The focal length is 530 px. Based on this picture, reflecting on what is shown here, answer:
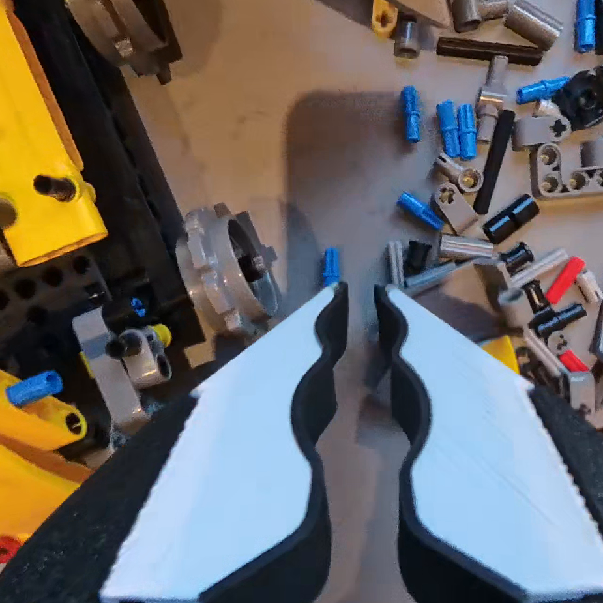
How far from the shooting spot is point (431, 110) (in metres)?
0.163

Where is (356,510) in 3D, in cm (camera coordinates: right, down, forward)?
(1.9, 7.0, 16.9)

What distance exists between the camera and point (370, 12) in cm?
16.5

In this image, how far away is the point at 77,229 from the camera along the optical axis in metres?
0.138

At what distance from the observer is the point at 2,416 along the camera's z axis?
4.37 inches

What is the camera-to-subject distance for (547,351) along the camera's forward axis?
155 mm

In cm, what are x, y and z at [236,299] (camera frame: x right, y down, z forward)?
(-1.5, 0.0, 13.9)

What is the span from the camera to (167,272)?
0.497 ft

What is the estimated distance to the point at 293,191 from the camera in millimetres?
170

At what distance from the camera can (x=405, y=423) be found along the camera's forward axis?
109 mm

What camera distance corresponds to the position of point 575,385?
14.6cm
